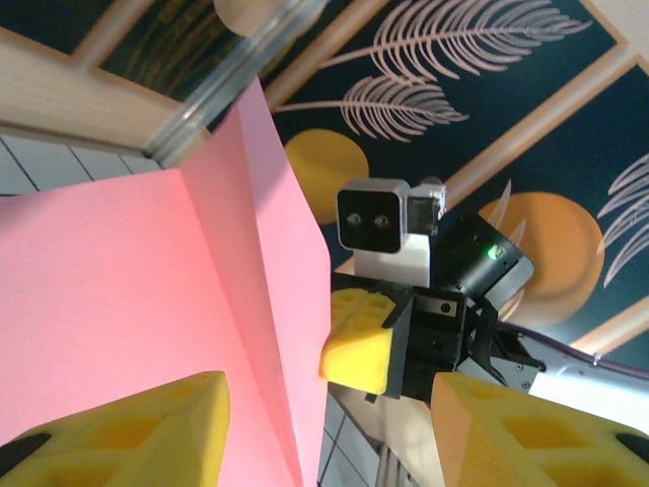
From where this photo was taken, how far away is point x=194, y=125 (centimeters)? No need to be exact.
79 centimeters
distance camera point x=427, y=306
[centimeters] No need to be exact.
25 centimeters
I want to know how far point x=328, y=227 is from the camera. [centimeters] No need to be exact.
77 centimeters
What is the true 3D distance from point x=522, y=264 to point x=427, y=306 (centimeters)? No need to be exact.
10 centimeters
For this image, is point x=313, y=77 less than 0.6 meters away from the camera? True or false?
false
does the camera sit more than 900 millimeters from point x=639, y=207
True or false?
false
